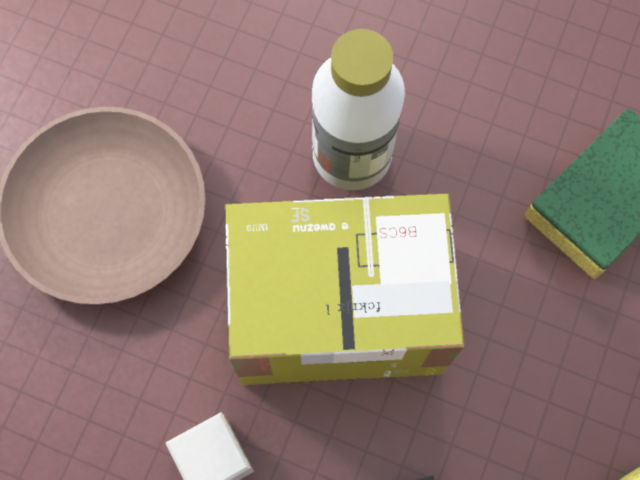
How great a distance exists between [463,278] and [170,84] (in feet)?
0.705

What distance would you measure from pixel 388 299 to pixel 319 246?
43 millimetres

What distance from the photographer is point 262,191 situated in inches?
22.19

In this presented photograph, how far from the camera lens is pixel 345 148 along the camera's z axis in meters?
0.505

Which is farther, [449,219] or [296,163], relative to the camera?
[296,163]

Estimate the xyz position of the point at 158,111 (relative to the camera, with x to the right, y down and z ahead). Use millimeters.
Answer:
(-99, -79, 579)

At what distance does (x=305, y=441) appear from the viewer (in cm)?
52.1

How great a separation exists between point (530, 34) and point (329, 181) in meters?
0.162

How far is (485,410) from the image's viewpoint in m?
0.526

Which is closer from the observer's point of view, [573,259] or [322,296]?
[322,296]

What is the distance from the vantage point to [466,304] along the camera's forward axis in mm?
544

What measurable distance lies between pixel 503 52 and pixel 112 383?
311 mm

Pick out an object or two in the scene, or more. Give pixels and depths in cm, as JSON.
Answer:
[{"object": "bowl", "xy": [100, 205], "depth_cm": 55.6}, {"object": "bottle", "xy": [356, 111], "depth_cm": 47.3}]

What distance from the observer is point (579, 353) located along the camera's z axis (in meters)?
0.536

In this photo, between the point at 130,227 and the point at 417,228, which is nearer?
the point at 417,228

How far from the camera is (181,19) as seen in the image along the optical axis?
1.960 feet

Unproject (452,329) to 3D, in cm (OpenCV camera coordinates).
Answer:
(6.4, 4.3, 45.4)

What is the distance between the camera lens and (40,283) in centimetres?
52.4
